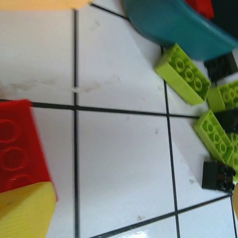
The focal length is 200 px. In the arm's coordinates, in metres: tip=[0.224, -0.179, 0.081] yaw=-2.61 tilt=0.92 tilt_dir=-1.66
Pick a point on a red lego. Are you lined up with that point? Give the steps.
Red lego: pixel (12, 153)
Spot straight below the gripper: (85, 182)
Error right in the image ~ -0.052 m
Error up in the image ~ 0.018 m
Image right, in the arm's axes = (cos(yaw), sin(yaw)) = (cos(-2.61), sin(-2.61)) = (-0.862, -0.507)
Image up, in the arm's axes = (-sin(yaw), cos(yaw)) = (0.507, -0.862)
Move = error right * image right + error up * image up = -0.052 * (-0.862, -0.507) + 0.018 * (0.507, -0.862) = (0.054, 0.011) m
Target = tip + move = (0.224, -0.179) + (0.054, 0.011) = (0.278, -0.168) m
Distance to move = sqrt(0.054**2 + 0.011**2) = 0.055 m
Lined up (within 0.02 m)? 0.055 >= 0.02, so no
